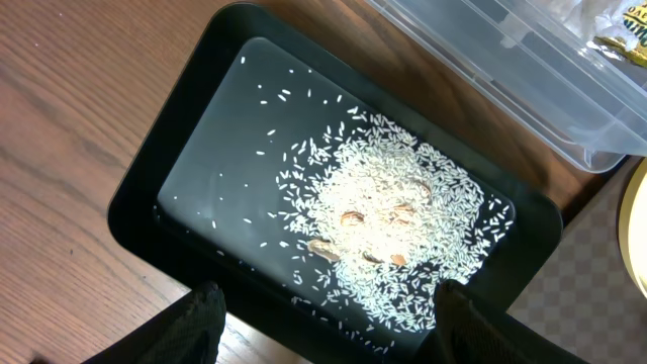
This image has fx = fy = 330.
The camera is separated from the point at (329, 174) by 253 mm.
The camera is separated from the point at (408, 157) by 249 mm.
The camera is separated from the point at (197, 235) by 265 mm.
The camera is separated from the point at (380, 189) by 247 mm.
The camera is separated from the point at (21, 122) by 260 mm.
The camera is separated from the point at (558, 143) by 245 mm.
